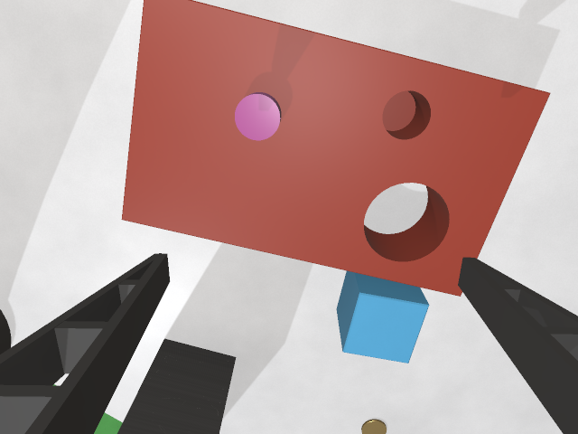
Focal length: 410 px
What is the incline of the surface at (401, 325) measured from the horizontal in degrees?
0°
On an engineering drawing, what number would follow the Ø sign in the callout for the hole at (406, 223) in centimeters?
4.4 cm
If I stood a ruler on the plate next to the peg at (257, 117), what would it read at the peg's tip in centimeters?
1.2 cm
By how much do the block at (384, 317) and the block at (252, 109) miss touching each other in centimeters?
0.6 cm
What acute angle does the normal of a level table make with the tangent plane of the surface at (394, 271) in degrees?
90°
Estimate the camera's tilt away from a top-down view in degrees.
20°
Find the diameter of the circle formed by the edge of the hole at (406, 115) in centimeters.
2.3 cm
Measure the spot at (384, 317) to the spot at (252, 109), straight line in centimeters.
13.0 cm
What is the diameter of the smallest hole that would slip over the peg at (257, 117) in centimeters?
2.0 cm
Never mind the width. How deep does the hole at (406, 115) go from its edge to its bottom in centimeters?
2.7 cm
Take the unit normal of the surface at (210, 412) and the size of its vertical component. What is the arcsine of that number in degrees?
0°
